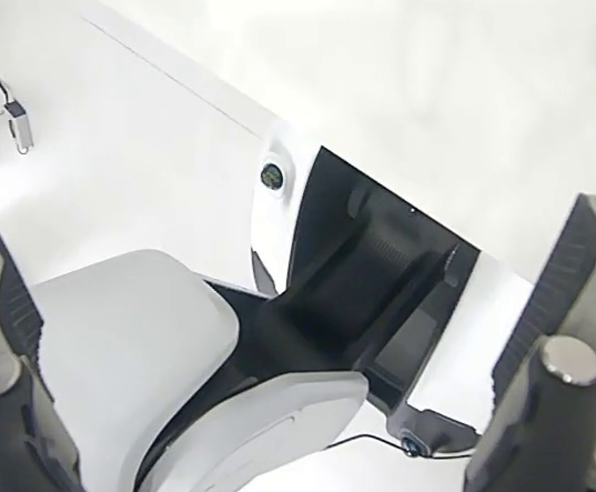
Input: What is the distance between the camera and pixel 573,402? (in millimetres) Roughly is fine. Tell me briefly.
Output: Maybe 75 millimeters.
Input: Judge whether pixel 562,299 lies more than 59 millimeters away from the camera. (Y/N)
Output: Y.
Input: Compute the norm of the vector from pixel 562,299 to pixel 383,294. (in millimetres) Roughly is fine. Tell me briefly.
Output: 778 millimeters
